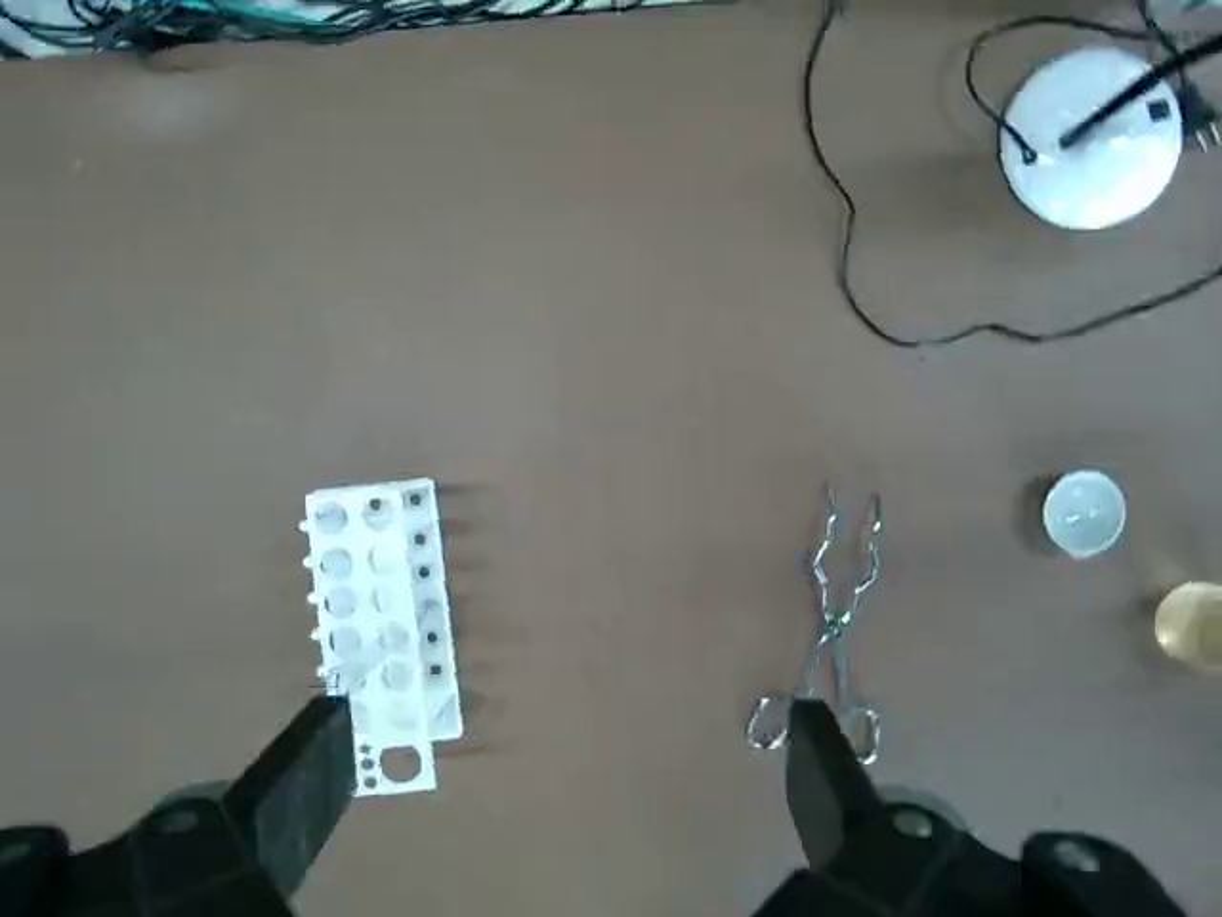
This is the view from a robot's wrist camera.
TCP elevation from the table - 46.2cm
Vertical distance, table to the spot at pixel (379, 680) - 9.8cm
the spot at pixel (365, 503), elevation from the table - 9.4cm
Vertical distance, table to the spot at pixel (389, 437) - 0.0cm
